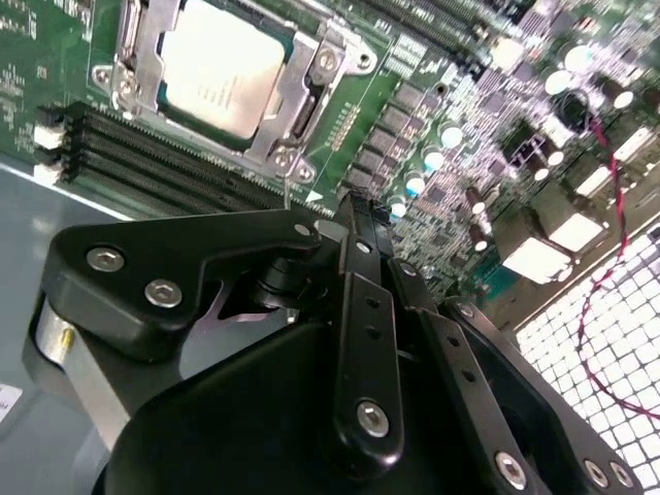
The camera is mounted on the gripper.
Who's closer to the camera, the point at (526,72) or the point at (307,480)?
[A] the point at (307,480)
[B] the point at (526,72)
[A] the point at (307,480)
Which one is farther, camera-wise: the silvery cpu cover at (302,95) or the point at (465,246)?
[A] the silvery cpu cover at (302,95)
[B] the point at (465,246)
[B] the point at (465,246)
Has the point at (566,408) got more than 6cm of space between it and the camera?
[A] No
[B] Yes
[B] Yes
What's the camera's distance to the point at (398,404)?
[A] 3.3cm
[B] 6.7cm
[B] 6.7cm
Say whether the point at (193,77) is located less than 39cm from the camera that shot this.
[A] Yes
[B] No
[A] Yes
